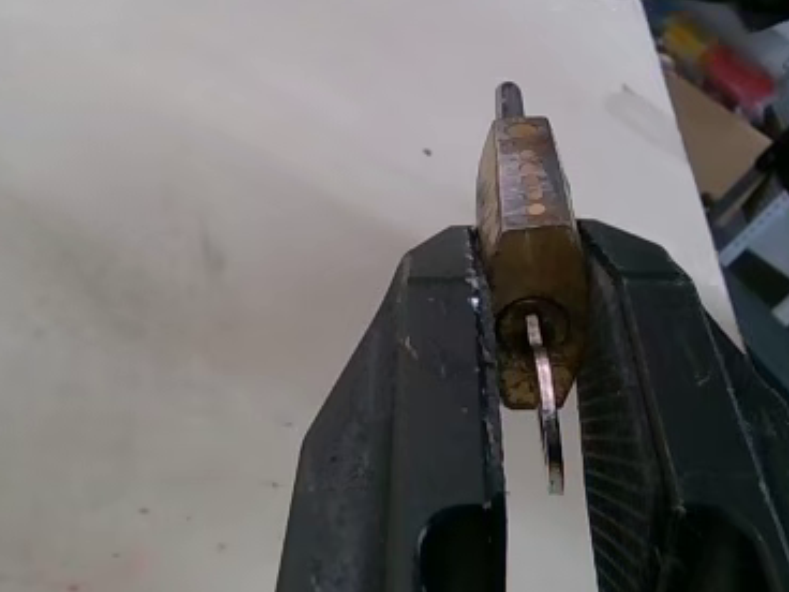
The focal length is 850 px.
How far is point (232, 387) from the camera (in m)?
0.175
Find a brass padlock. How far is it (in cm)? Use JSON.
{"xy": [526, 232], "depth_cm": 9.0}
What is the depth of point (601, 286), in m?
0.083
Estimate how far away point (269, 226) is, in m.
0.217
